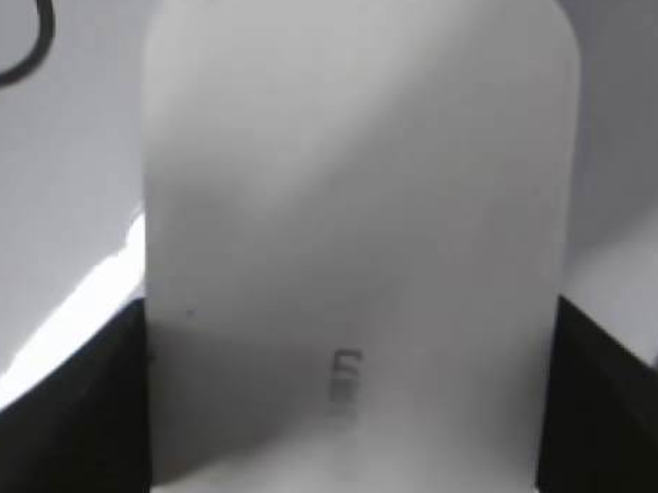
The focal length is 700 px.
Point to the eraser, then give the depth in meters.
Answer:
[361, 163], 0.099 meters

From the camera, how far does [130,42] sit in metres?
0.143

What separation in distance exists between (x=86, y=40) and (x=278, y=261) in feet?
0.243

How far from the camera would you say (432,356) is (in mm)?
104

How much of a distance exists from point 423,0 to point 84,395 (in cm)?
6.8

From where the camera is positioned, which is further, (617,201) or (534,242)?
(617,201)

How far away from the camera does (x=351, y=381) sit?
0.106 m

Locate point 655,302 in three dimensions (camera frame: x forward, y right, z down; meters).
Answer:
(0.164, 0.076, 0.013)

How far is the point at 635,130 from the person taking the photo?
15.0 cm

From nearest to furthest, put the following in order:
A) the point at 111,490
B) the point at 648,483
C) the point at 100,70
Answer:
1. the point at 648,483
2. the point at 111,490
3. the point at 100,70

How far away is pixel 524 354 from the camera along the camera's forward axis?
10.4 centimetres

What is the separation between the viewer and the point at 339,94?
9.7 centimetres

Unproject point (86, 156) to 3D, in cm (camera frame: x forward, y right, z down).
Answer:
(15.3, -5.3, -2.0)

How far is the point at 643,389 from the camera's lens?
8.7 cm

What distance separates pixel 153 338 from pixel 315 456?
3.1 centimetres

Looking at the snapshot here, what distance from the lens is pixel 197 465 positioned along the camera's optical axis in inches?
4.40

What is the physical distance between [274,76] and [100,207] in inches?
2.98
